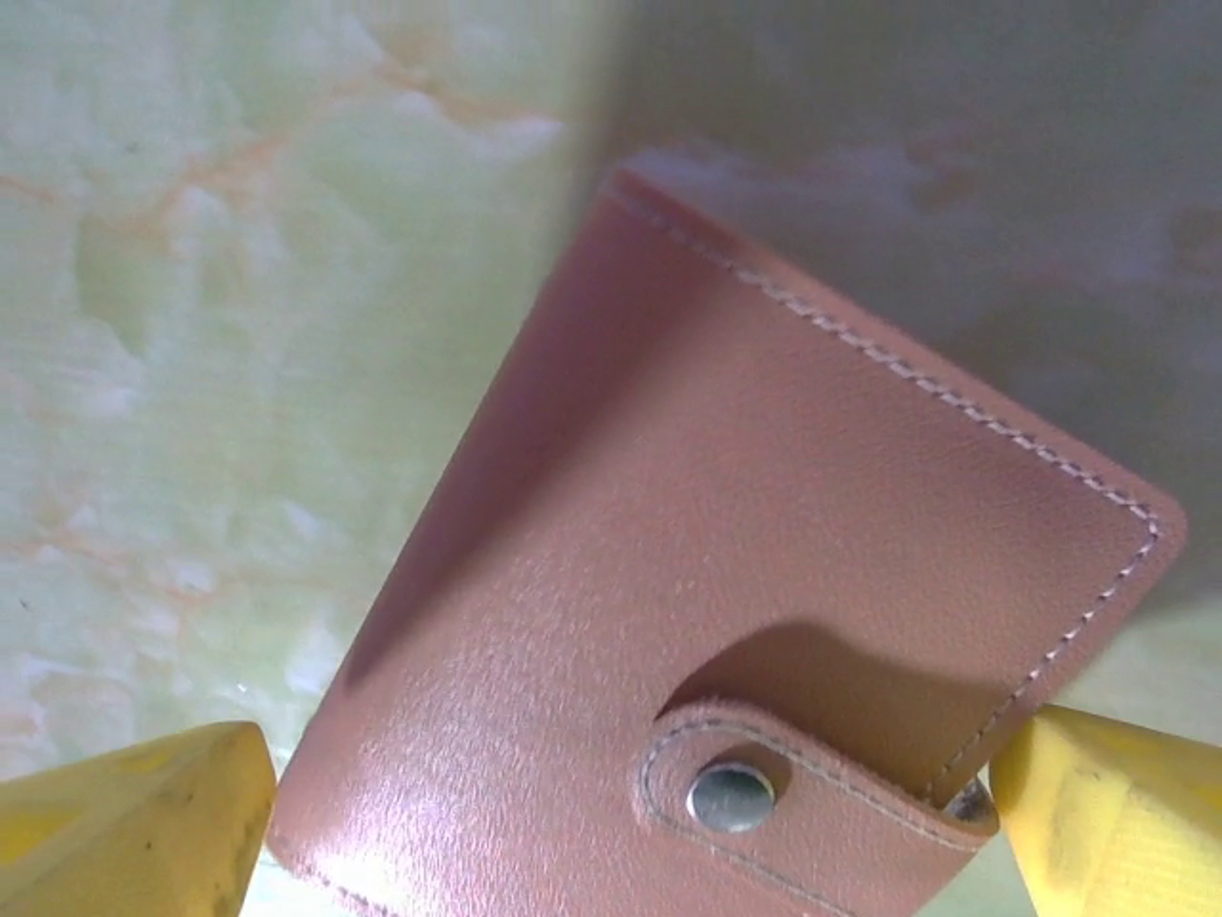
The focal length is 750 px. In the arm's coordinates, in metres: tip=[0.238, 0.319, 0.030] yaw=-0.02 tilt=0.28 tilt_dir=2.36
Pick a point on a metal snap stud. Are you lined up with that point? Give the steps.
Metal snap stud: pixel (732, 797)
Where the gripper would land: (630, 751)
Offset right in the picture ≈ 0.014 m
Offset up in the picture ≈ 0.003 m
Picture right, in the arm's axes = (cos(yaw), sin(yaw)) = (cos(-0.02), sin(-0.02)) = (1.000, -0.020)
Picture up, in the arm's axes = (-sin(yaw), cos(yaw)) = (0.020, 1.000)
Move = offset right * picture right + offset up * picture up = 0.014 * (1.000, -0.020) + 0.003 * (0.020, 1.000) = (0.014, 0.003) m
Target = tip + move = (0.238, 0.319) + (0.014, 0.003) = (0.252, 0.322) m
Length of the move = sqrt(0.014^2 + 0.003^2) = 0.014 m
Lined up (within 0.02 m)? 0.014 < 0.02, so yes
